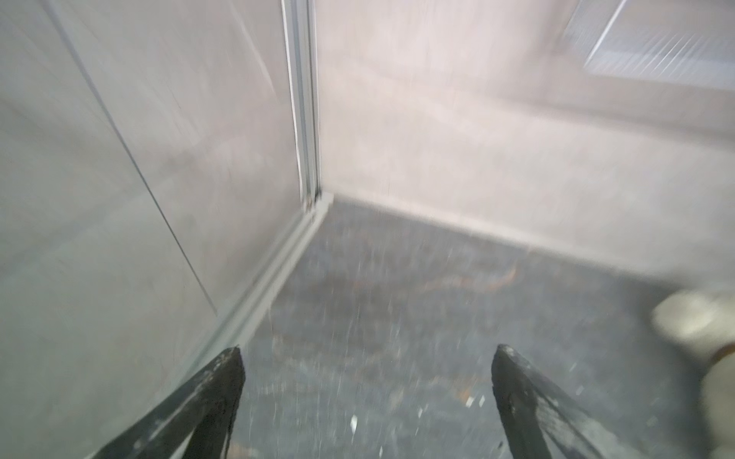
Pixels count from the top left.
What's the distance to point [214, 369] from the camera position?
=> 3.1 inches
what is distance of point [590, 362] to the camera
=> 13.3 inches
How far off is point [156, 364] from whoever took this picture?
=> 11.7 inches
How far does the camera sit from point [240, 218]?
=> 15.0 inches
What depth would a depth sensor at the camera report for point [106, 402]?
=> 9.9 inches
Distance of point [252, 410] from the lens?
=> 10.7 inches
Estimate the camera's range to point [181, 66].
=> 9.6 inches
